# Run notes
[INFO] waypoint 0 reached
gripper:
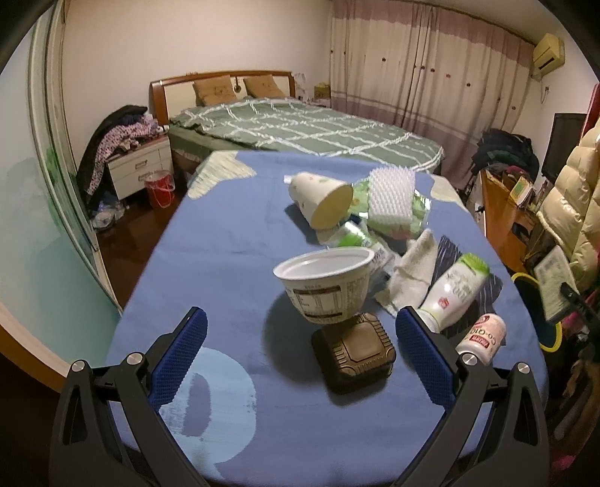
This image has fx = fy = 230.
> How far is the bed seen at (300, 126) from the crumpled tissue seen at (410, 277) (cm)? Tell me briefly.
Straight line: 159.8cm.
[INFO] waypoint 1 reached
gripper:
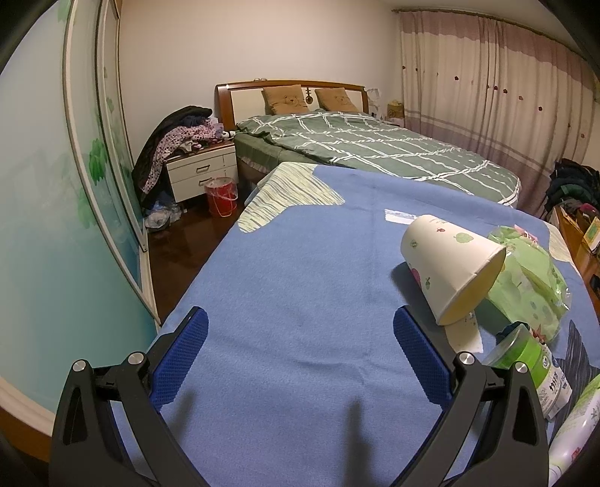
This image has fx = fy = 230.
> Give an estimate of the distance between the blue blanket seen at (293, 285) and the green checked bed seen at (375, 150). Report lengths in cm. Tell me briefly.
About 131.3cm, straight-line.
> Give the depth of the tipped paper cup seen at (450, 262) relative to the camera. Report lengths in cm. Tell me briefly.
Depth: 15.1cm.
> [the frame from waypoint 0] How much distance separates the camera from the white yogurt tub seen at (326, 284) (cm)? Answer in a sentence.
The white yogurt tub seen at (326, 284) sits about 17.9cm away.
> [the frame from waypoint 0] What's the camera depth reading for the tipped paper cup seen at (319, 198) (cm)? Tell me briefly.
About 31.3cm from the camera.
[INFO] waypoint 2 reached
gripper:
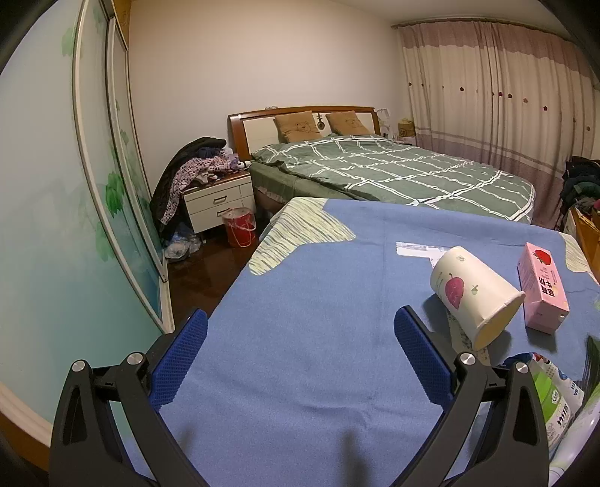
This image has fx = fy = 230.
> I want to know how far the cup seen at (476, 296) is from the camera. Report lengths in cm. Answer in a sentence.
It's 12.8cm away.
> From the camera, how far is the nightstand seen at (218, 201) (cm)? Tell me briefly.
Maybe 175.7cm.
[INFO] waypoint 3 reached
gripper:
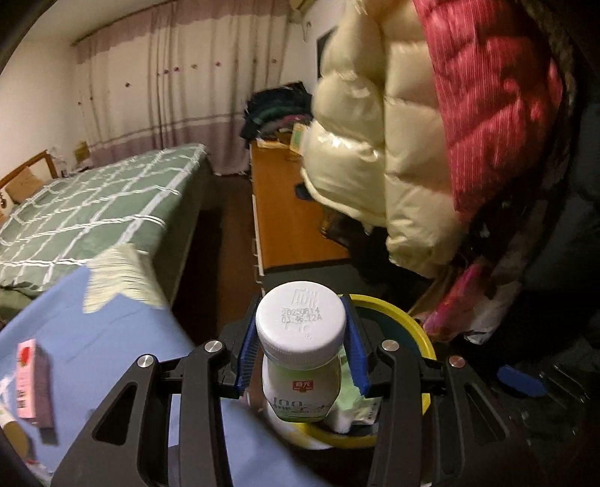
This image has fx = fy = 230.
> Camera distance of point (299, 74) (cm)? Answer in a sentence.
It's 209.5cm away.
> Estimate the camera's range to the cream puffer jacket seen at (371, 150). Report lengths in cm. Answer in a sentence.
I'd estimate 25.7cm.
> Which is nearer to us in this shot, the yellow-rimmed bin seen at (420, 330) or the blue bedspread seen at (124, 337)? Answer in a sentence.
That's the blue bedspread.
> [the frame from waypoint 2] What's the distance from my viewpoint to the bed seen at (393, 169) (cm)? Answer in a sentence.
I'd say 136.2cm.
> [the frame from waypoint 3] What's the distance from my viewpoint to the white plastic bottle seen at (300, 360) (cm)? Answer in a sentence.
It's 8.6cm away.
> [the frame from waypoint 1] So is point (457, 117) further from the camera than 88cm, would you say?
yep
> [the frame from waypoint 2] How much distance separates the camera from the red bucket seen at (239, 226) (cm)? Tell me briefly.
About 175.2cm.
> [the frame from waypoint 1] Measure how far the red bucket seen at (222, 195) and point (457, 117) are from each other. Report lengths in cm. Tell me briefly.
Roughly 289.2cm.
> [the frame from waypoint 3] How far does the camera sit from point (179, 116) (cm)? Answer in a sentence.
It's 212.8cm away.
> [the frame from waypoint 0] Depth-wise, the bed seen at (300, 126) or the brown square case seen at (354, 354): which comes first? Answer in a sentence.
The brown square case is nearer the lens.
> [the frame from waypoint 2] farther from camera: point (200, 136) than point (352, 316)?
yep
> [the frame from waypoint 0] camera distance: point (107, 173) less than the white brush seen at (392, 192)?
nope
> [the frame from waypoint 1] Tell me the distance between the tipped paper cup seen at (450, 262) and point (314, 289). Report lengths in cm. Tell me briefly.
Around 11.6cm.
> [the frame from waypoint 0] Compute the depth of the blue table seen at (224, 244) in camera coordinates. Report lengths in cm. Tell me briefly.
About 30.4cm.
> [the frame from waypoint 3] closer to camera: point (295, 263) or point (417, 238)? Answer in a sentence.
That's point (417, 238).
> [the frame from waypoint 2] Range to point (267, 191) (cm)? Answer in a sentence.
It's about 167.4cm away.
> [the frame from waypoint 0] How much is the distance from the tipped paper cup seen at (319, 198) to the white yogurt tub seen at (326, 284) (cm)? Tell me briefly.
Approximately 16.6cm.
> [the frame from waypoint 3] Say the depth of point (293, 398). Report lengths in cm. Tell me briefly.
Approximately 10.7cm.
